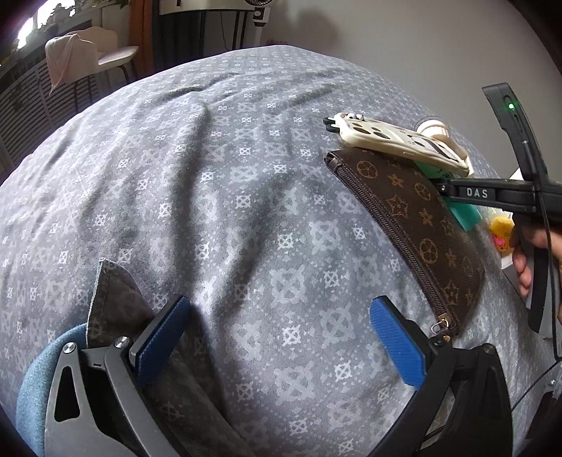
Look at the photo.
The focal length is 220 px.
How far away does the spot at (x=445, y=145) sit from the point where this was shot, in centimetres? A rough figure will do.
Answer: Around 20 centimeters
How far away does the spot at (x=436, y=235) sit from the point where this was shot, in centimetres? A rough figure will do.
Answer: Around 13 centimeters
How far away does the spot at (x=382, y=208) sit from the point where this was shot, in centimetres? A rough figure will do.
Answer: Around 14 centimeters
How far away does the spot at (x=193, y=84) sit from the point where this was shot, in centimetres? A rough figure will do.
Answer: Around 24 centimeters
How far away does the spot at (x=404, y=301) sit from the point where this was shot, in centimetres? A rough figure will do.
Answer: Around 13 centimeters
How far away does the spot at (x=309, y=103) sit from the point where this was shot, in centimetres? A rough figure will do.
Answer: Around 23 centimeters
Where along the depth axis is the spot at (x=302, y=197), counting from the camera, in centimetres? A rough figure will do.
Answer: Around 15 centimeters
What's the 3D distance the spot at (x=404, y=301) to the spot at (x=302, y=197), in centimetres? A rough figure will do.
Answer: Around 10 centimeters
